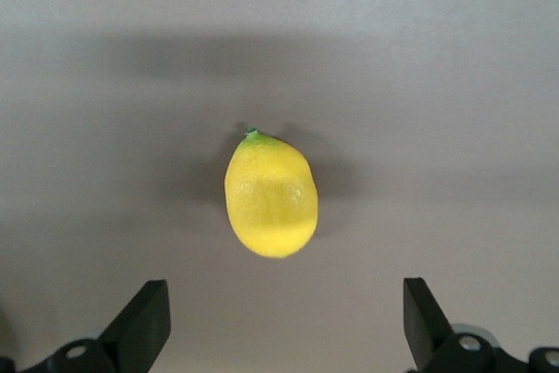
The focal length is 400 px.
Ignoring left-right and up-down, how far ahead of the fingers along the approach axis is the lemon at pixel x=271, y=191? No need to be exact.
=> Roughly 0.08 m ahead of the tips.
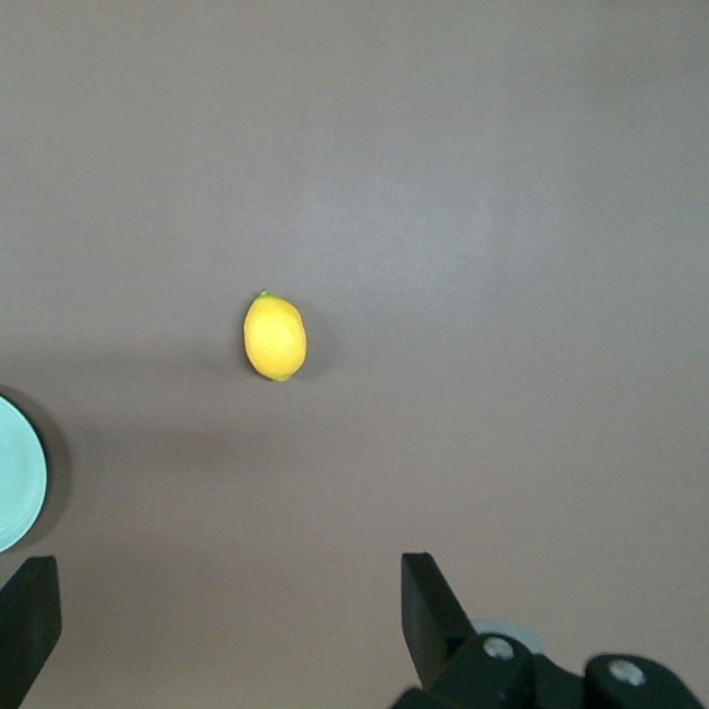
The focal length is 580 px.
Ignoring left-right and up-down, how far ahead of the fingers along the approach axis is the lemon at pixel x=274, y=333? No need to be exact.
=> Roughly 0.40 m ahead of the tips.
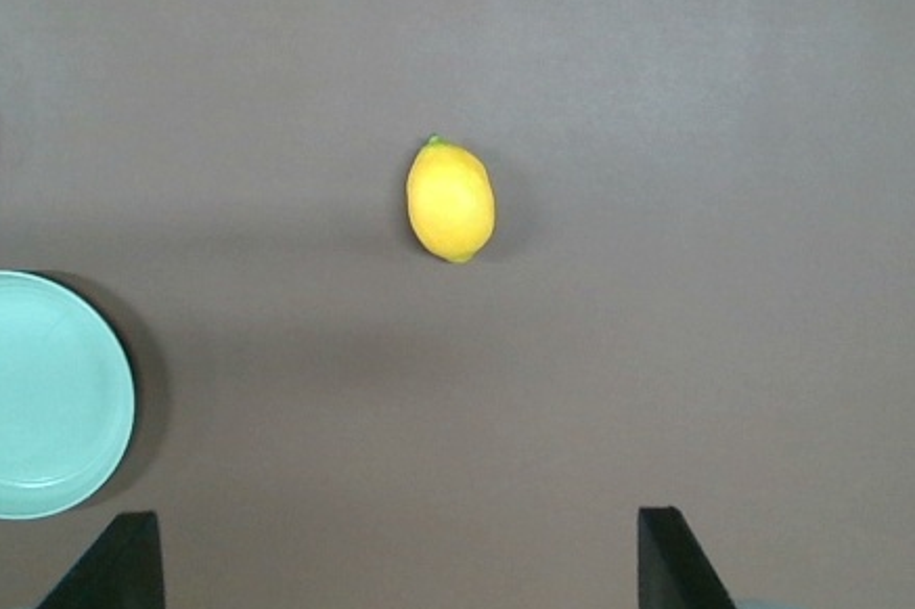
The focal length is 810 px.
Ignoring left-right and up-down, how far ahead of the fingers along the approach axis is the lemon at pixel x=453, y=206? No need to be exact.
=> Roughly 0.40 m ahead of the tips.
